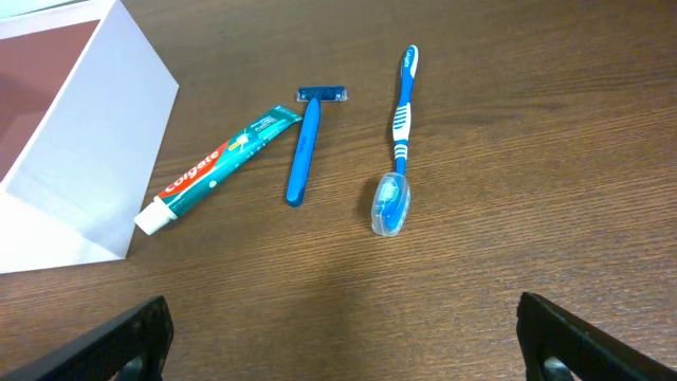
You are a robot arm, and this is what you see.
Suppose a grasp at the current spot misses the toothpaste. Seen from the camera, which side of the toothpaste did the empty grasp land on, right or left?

Right

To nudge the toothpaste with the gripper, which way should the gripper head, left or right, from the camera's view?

Left

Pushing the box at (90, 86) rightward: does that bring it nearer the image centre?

Yes

